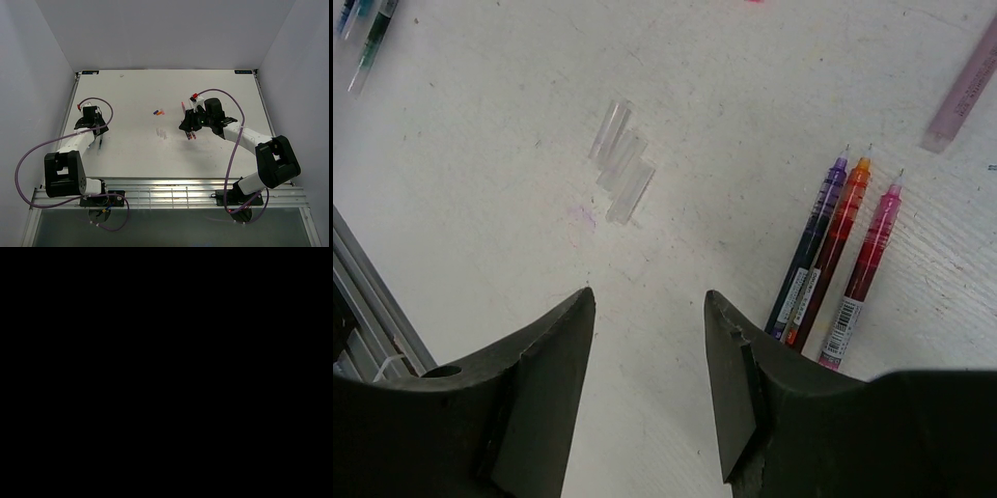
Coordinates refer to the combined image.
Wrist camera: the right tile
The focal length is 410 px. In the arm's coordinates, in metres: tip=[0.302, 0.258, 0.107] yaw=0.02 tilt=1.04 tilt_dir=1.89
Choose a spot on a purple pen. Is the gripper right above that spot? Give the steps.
Purple pen: at (816, 242)
Where the gripper would land: (725, 296)
Offset right in the image ~ 0.051 m
Offset up in the image ~ 0.028 m
Image right, in the arm's axes = (cos(yaw), sin(yaw)) = (cos(0.02), sin(0.02)) = (1.000, 0.020)
Image up, in the arm's axes = (-sin(yaw), cos(yaw)) = (-0.020, 1.000)
Move = offset right * image right + offset up * image up = 0.051 * (1.000, 0.020) + 0.028 * (-0.020, 1.000) = (0.050, 0.029) m
Target = tip + move = (0.302, 0.258) + (0.050, 0.029) = (0.352, 0.287) m
Distance to move = sqrt(0.050**2 + 0.029**2) = 0.058 m
Lined up (within 0.02 m)? 0.058 >= 0.02, so no
